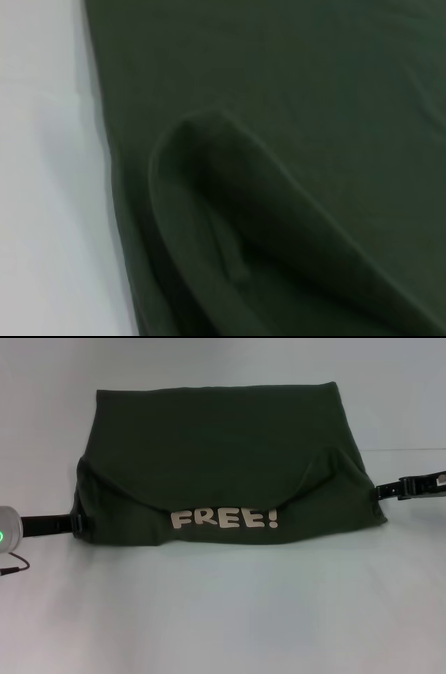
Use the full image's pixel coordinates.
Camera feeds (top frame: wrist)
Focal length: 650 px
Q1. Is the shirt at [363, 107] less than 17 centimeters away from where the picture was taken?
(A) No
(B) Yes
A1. (A) No

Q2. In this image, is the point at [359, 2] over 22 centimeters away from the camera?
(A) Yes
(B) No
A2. (A) Yes

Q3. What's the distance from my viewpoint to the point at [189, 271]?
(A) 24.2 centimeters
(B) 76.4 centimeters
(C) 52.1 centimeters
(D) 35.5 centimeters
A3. (A) 24.2 centimeters

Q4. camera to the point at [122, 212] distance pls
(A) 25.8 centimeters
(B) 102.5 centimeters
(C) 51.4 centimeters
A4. (A) 25.8 centimeters

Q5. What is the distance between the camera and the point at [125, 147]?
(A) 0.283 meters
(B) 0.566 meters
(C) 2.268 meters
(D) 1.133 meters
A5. (A) 0.283 meters

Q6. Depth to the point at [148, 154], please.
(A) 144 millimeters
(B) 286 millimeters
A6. (B) 286 millimeters

